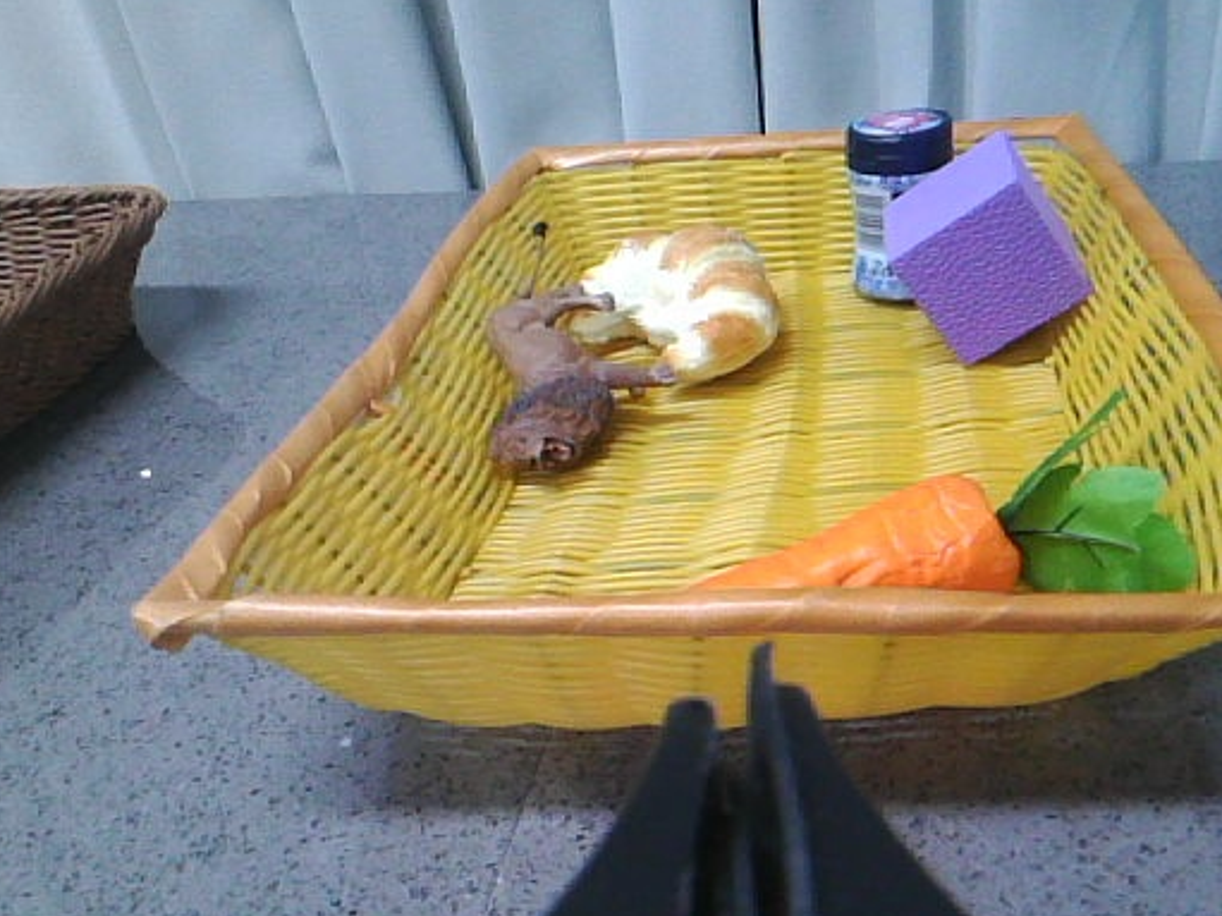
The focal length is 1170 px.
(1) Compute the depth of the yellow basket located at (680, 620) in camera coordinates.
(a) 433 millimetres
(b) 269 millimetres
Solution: b
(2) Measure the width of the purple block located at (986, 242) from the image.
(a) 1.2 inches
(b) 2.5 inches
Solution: b
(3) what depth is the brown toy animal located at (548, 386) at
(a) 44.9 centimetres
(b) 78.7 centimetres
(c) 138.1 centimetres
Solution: a
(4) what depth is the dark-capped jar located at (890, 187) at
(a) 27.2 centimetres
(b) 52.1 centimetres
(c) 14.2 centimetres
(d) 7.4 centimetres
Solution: b
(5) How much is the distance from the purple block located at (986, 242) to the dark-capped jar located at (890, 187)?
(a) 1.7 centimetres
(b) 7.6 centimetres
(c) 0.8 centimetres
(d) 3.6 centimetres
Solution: b
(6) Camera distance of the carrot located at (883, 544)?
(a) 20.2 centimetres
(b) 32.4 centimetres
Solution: b
